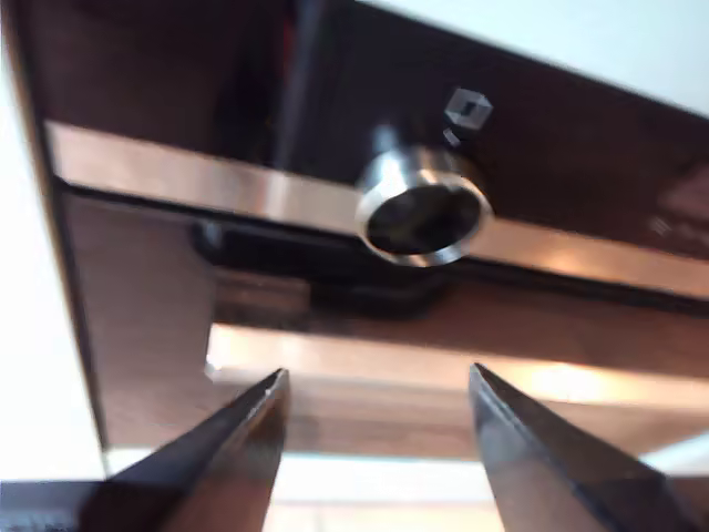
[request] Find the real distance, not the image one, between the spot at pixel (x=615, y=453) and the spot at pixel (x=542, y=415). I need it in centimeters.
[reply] ~1.6 centimeters
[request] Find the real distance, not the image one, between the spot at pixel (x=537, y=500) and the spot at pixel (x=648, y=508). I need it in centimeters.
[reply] ~3.3 centimeters
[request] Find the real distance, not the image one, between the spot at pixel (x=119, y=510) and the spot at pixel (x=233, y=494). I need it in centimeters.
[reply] ~3.6 centimeters
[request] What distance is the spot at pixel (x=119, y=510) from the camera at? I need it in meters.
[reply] 0.060 meters from the camera.
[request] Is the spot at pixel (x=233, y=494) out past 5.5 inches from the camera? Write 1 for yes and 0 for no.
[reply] 0
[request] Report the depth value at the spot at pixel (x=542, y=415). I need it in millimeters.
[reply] Its depth is about 101 millimeters.
